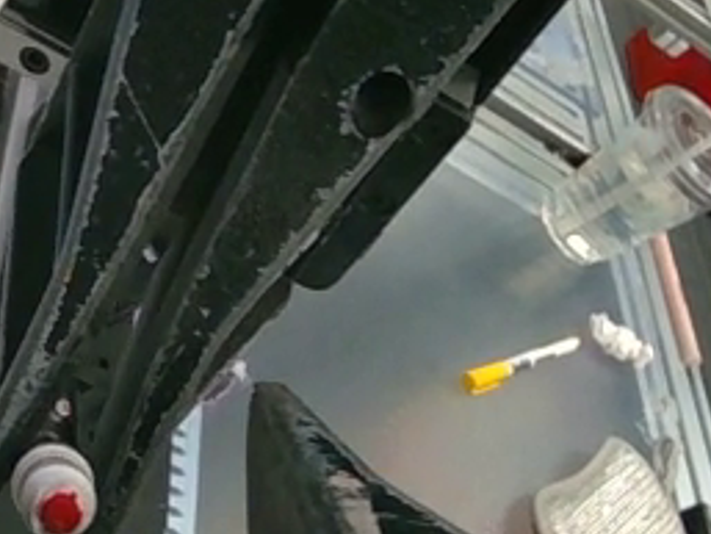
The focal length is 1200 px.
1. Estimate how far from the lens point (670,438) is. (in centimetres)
about 89.4 cm
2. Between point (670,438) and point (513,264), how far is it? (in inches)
about 6.4 in
